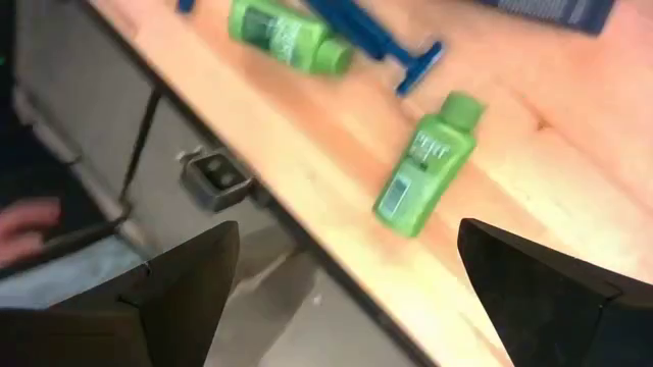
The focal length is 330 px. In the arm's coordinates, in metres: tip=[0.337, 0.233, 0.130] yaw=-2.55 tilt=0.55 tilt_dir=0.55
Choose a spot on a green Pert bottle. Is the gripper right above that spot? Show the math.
Green Pert bottle: at (443, 143)
Spot straight below the gripper: (441, 160)
Error right in the image ≈ -0.001 m
Error up in the image ≈ 0.009 m
Image right, in the arm's axes = (cos(yaw), sin(yaw)) = (cos(-2.55), sin(-2.55)) = (-0.830, -0.558)
Image up, in the arm's axes = (-sin(yaw), cos(yaw)) = (0.558, -0.830)
Move = error right * image right + error up * image up = -0.001 * (-0.830, -0.558) + 0.009 * (0.558, -0.830) = (0.006, -0.007) m
Target = tip + move = (0.337, 0.233) + (0.006, -0.007) = (0.343, 0.226) m
Distance to move = sqrt(0.006^2 + (-0.007)^2) = 0.009 m
Lined up (within 0.02 m)? 0.009 < 0.02, so yes
